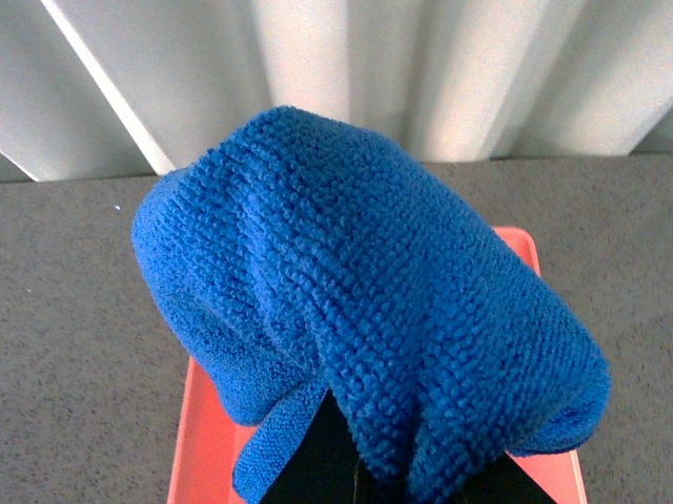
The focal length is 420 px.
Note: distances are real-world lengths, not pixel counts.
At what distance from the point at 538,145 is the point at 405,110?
166 millimetres

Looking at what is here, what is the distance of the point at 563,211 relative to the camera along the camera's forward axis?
43.3cm

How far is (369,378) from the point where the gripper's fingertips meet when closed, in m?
0.04

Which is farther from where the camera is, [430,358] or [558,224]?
[558,224]

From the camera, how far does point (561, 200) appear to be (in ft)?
1.44

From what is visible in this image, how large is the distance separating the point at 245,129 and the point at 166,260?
2.8 cm

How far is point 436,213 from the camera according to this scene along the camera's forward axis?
80 mm

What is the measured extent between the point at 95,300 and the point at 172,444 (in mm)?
166

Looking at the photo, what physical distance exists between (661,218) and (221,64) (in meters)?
0.46

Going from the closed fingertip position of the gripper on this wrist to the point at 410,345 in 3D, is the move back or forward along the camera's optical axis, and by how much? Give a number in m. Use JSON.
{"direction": "back", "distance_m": 0.034}

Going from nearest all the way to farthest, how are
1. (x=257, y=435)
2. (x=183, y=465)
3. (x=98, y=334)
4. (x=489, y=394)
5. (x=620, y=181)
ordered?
(x=489, y=394)
(x=257, y=435)
(x=183, y=465)
(x=98, y=334)
(x=620, y=181)

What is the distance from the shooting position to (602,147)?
0.44 m

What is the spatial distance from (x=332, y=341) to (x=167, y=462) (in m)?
0.35

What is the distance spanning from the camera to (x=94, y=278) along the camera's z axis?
0.43 metres

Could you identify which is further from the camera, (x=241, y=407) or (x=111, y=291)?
(x=111, y=291)

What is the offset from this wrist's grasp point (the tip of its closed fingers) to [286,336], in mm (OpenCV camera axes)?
(-16, -9, -30)

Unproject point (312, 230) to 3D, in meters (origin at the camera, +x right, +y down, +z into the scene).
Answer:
(-0.004, -0.004, 0.066)

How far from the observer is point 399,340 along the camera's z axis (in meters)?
0.07

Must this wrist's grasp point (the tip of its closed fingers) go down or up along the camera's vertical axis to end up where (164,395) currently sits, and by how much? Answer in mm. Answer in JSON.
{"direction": "down", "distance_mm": 102}

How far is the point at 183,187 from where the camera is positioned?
0.234ft

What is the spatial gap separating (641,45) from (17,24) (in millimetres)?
504

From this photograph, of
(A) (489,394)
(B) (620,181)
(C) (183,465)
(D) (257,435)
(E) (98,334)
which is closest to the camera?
(A) (489,394)

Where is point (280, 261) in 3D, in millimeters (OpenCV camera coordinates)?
(-9, 1, 66)

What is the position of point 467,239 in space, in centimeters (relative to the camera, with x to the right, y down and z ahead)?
(2.5, -0.3, 8.0)

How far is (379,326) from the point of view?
65 millimetres

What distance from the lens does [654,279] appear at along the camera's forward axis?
0.40m

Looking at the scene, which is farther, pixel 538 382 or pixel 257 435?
pixel 257 435
